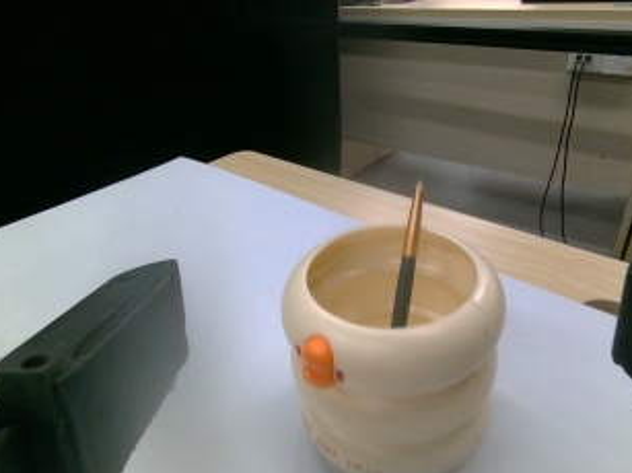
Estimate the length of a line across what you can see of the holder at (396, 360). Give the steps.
Actual span ≈ 9.6 cm
Edge pixels: (286, 336), (495, 371)
Span in pixels = √((495 − 286)² + (371 − 336)²) = 212 px
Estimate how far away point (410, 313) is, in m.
0.27
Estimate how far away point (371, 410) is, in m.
0.19
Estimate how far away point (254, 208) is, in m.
0.47
